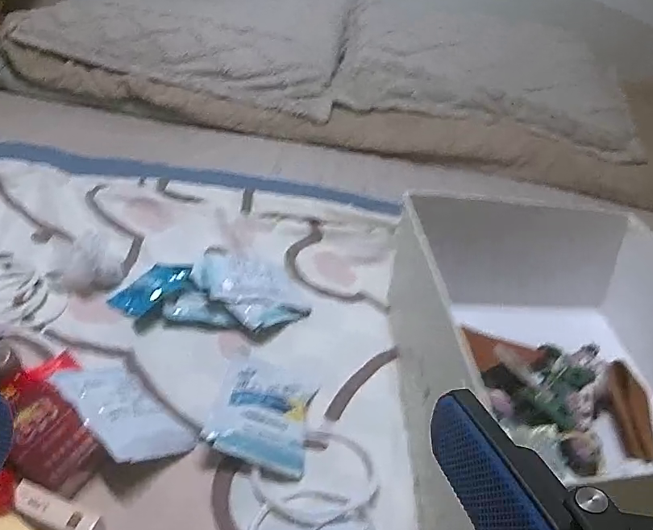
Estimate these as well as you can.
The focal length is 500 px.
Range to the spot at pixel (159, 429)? 28.8 cm
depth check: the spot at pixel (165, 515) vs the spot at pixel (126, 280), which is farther the spot at pixel (126, 280)
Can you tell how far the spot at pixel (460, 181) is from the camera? 84.2 cm
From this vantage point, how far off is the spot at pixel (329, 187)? 68.7 cm
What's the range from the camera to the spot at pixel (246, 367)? 36.0 cm
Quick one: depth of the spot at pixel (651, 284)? 41.7 cm
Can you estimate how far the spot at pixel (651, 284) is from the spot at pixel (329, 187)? 43.9 cm
